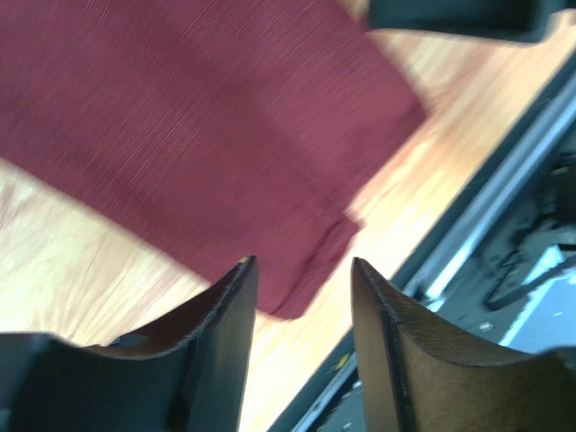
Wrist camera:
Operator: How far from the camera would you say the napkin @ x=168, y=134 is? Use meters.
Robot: 0.191 m.
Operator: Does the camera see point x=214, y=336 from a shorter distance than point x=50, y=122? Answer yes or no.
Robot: Yes.
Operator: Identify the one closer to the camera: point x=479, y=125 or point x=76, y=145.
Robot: Point x=76, y=145.
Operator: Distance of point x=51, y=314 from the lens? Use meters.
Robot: 0.190 m.
